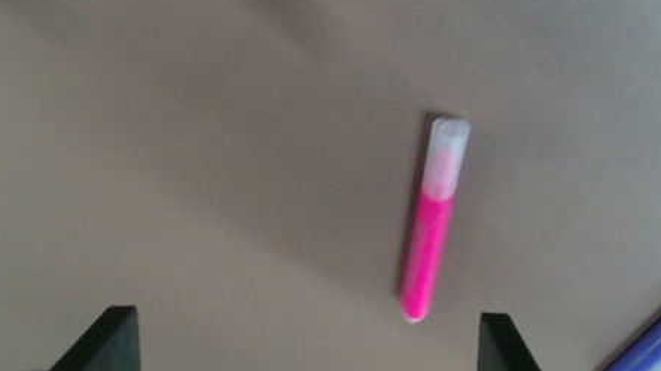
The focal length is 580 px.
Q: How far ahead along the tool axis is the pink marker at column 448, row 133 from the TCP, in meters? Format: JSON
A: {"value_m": 0.079}
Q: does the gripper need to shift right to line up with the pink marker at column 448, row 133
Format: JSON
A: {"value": true}
